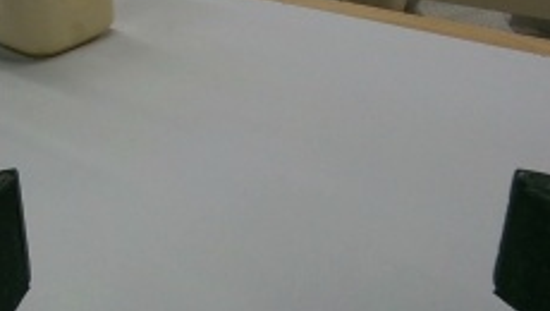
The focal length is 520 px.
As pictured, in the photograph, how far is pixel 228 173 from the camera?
24.8 centimetres

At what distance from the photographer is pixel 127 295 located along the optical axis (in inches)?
7.17

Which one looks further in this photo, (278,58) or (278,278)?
(278,58)

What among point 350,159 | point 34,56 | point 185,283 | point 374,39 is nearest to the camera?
point 185,283

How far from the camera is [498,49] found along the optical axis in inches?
15.05

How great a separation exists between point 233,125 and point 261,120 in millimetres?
16

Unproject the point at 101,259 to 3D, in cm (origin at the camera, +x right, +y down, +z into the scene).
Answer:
(-6.7, 4.1, 19.5)

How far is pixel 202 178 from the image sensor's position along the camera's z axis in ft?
0.796

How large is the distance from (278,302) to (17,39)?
10.57 inches

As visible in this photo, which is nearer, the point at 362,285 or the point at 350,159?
the point at 362,285

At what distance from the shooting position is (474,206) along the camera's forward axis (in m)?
0.237

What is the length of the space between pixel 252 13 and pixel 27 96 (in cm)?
20.7

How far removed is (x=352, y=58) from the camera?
1.199ft

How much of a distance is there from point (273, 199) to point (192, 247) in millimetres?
46

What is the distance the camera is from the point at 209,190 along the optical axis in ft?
0.774

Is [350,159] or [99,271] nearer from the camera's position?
[99,271]

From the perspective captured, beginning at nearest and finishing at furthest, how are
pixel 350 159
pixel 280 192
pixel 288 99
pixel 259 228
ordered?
pixel 259 228 → pixel 280 192 → pixel 350 159 → pixel 288 99

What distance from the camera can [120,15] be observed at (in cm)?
42.1

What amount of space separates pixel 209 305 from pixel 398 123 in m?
0.160

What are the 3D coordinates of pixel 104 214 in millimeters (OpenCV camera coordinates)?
(-74, 25, 217)

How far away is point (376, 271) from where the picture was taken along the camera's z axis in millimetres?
201

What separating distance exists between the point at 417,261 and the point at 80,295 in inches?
5.02

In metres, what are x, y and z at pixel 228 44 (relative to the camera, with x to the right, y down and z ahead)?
(-0.035, -0.081, 0.377)
